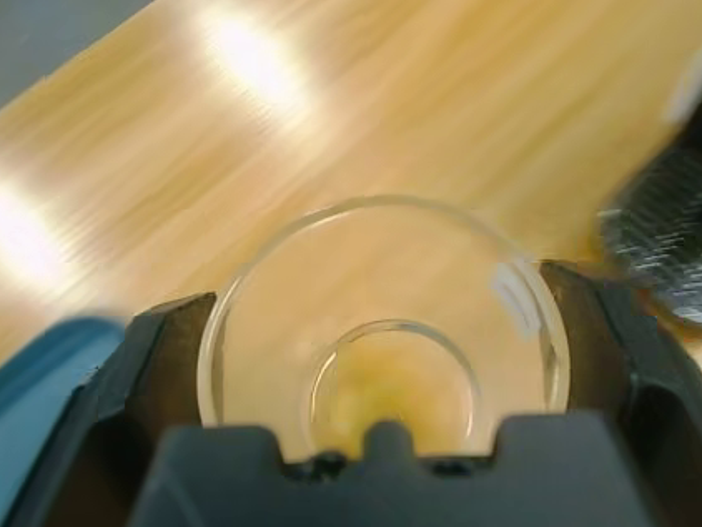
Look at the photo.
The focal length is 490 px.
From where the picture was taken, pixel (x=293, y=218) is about 28.1 centimeters away.
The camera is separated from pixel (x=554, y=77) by 29.9 centimeters.
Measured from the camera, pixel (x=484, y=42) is 31.6 centimeters away.
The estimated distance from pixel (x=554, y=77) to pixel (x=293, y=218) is 17.4 centimeters.
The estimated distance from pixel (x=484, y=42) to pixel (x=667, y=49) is 10.6 centimeters.
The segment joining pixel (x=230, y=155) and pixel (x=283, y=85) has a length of 5.7 centimeters.
